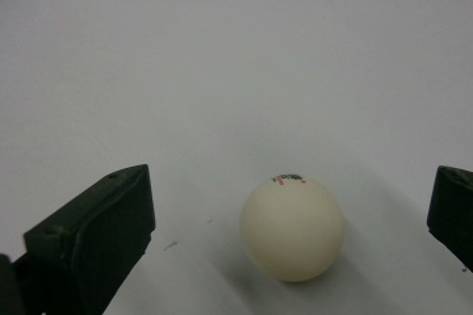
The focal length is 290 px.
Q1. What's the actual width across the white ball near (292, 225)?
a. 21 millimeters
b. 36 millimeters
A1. b

